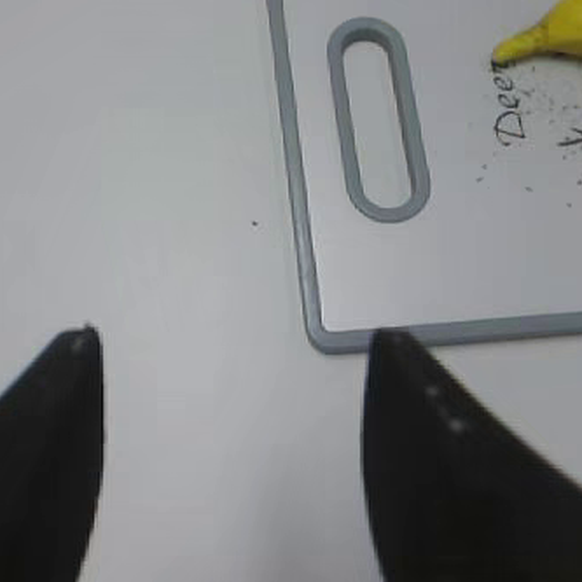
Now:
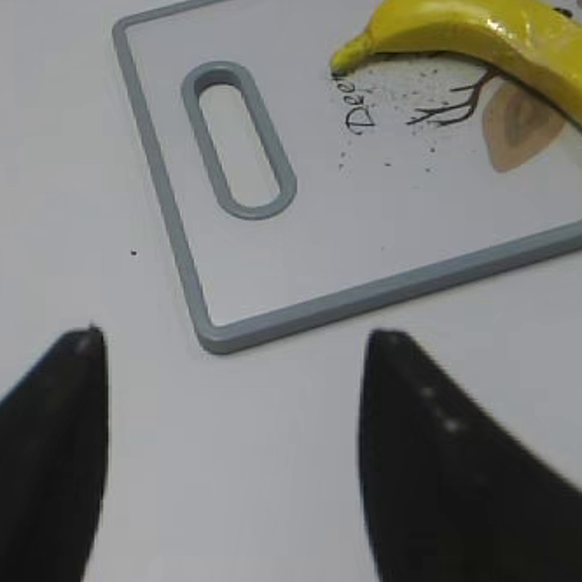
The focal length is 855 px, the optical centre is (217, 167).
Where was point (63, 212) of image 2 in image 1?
[190, 163]
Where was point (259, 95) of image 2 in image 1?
[409, 70]
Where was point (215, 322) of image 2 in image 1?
[326, 326]
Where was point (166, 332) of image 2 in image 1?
[277, 320]
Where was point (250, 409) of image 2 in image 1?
[346, 416]
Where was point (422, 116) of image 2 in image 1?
[577, 138]
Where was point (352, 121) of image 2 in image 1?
[501, 127]
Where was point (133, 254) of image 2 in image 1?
[254, 225]
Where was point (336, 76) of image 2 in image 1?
[496, 66]
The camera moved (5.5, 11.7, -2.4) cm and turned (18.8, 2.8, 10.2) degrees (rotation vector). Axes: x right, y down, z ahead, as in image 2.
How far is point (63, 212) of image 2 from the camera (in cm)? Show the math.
Same point in image 1: (190, 163)
Lens distortion: small
Without the rotation = (190, 163) rotated by (-18.8, -2.8, -10.2) degrees = (171, 462)
Disparity in y = 462 - 212 = 250 px
Pixels from centre = 462 - 167 = 295 px
Depth = (focal length × move down - pixels from centre × move ahead) / disparity = (855 × 11.7 - 295 × (-2.4)) / 250 = (10003.5 - (-708)) / 250 = 10711.5 / 250 = 42.8 cm
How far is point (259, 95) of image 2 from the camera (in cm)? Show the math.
Same point in image 1: (409, 70)
Lens distortion: small
Without the rotation = (409, 70) rotated by (-18.8, -2.8, -10.2) degrees = (372, 323)
Disparity in y = 323 - 95 = 228 px
Pixels from centre = 323 - 167 = 156 px
Depth = (focal length × move down - pixels from centre × move ahead) / disparity = (855 × 11.7 - 156 × (-2.4)) / 228 = (10003.5 - (-374.4)) / 228 = 10377.9 / 228 = 45.5 cm
